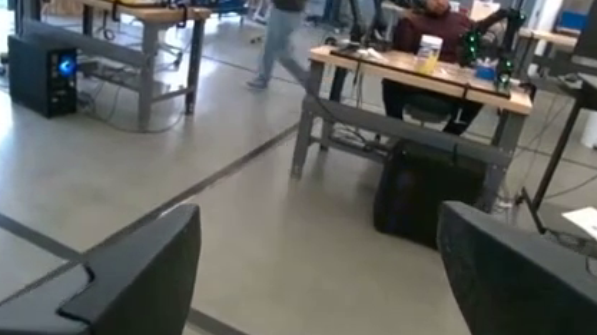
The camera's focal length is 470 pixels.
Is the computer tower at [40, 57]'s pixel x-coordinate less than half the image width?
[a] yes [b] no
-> [a]
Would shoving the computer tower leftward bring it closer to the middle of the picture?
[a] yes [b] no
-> [b]
